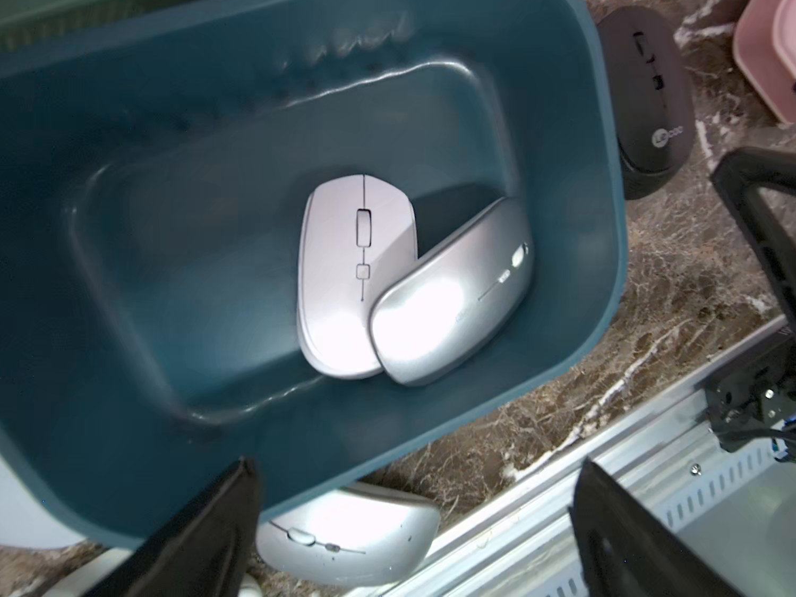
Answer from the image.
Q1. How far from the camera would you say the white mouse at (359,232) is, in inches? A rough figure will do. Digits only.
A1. 7

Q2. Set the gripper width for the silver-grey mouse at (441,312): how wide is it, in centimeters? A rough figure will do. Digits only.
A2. 5

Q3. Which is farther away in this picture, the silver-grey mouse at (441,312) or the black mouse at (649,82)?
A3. black mouse

